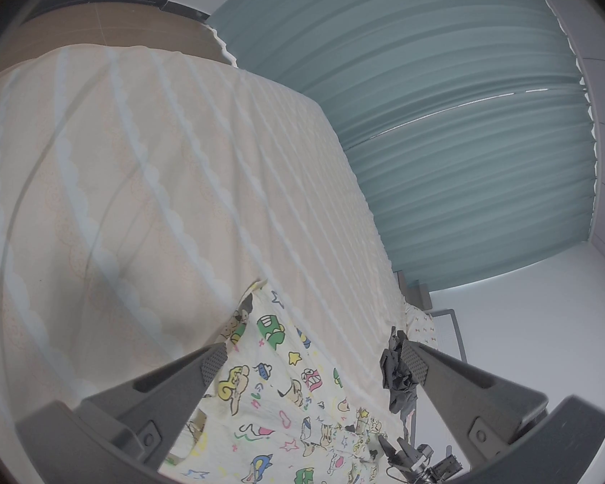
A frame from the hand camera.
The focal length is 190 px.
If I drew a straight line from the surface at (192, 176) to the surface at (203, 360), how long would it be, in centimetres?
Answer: around 20.4 centimetres
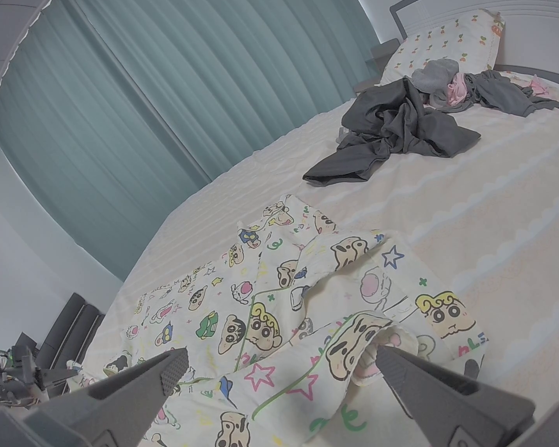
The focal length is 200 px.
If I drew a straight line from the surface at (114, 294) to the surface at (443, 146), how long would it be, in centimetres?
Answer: around 275.9 centimetres
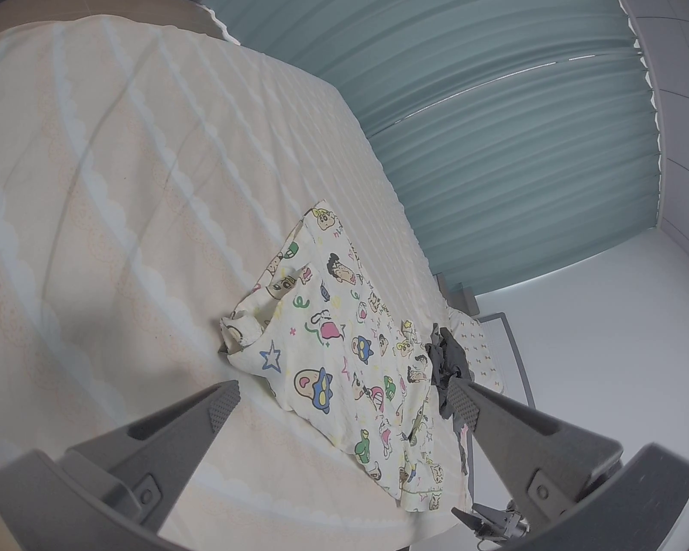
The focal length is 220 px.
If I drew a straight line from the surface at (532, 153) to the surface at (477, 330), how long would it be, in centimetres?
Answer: around 134.2 centimetres
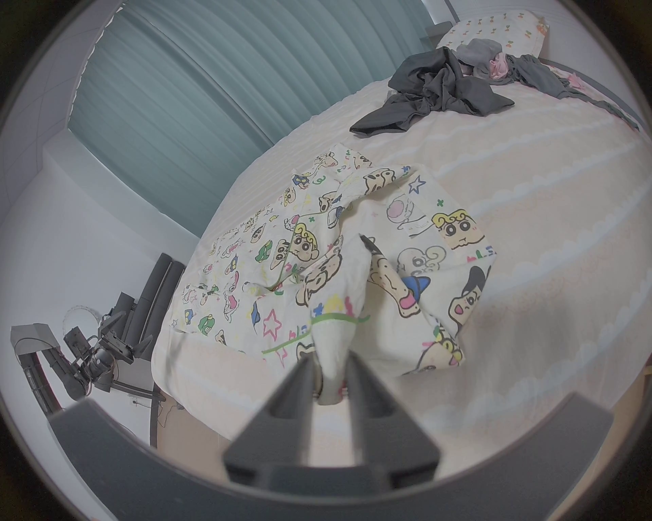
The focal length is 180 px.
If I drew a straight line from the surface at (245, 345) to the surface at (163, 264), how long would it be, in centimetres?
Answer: around 229.5 centimetres
